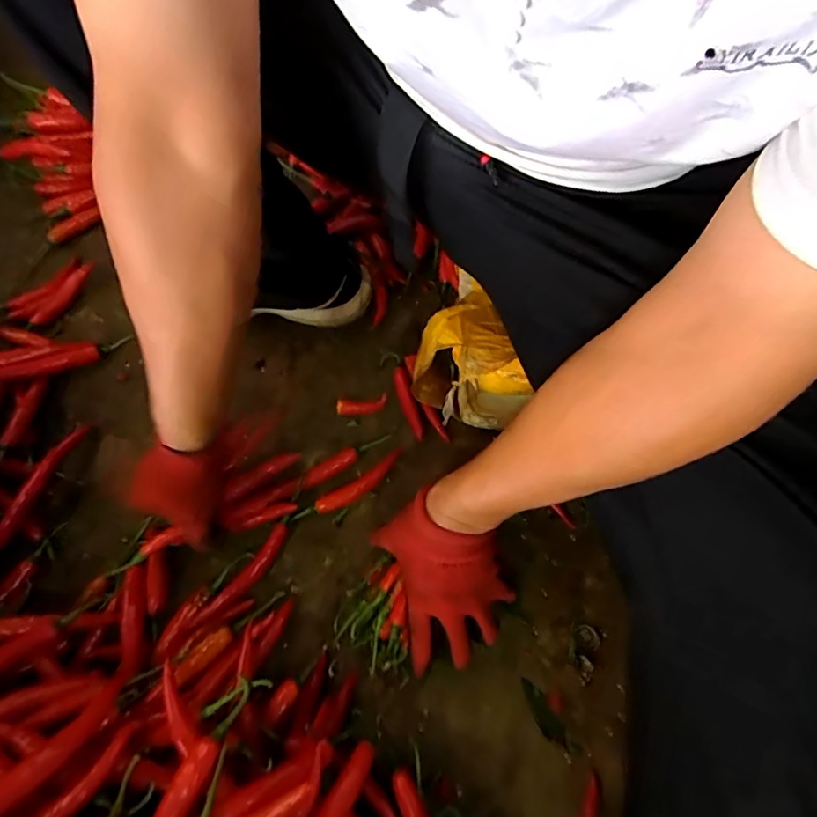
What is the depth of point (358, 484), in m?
0.546
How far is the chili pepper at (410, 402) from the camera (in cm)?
59.5
